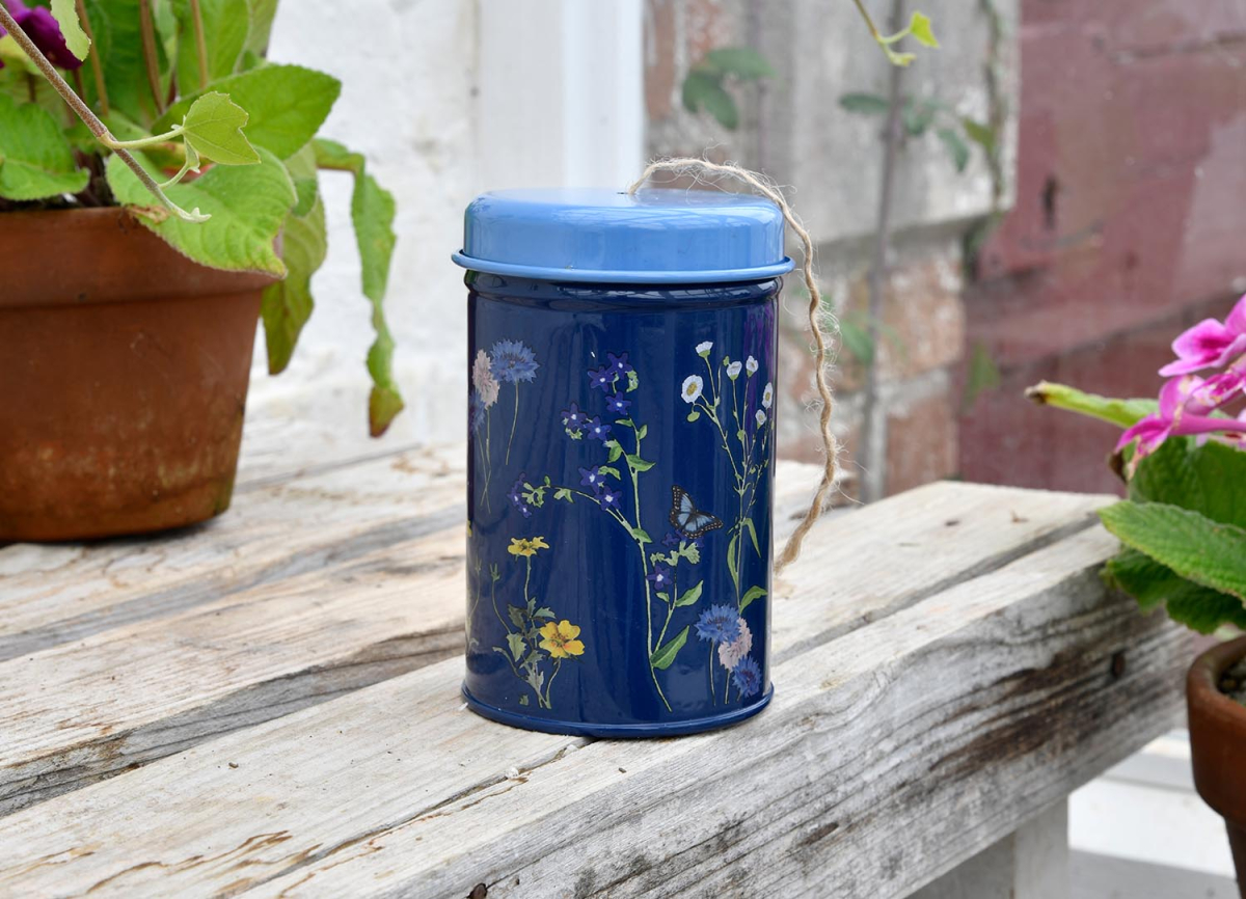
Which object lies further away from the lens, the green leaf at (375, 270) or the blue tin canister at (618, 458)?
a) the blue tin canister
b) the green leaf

b) the green leaf

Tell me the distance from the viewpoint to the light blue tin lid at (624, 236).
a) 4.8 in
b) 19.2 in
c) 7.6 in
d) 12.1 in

b) 19.2 in

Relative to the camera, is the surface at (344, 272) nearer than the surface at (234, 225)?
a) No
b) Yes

a) No

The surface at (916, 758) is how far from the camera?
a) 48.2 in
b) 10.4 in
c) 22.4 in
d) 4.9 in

c) 22.4 in

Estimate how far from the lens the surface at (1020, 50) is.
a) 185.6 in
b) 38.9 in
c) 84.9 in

b) 38.9 in

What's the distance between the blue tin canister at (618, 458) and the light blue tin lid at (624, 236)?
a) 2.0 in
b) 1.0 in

a) 2.0 in

